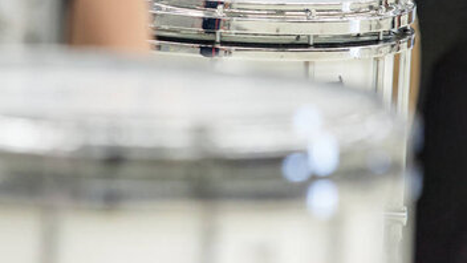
the white drum shell @ <312, 64> range from camera (cm): 201
Distance (the white drum shell @ <312, 64>, the chrome drum hoop @ <277, 13>) (cm): 6
closer to camera (the surface at <313, 161> vs the drum rim @ <273, 8>): surface at <313, 161>
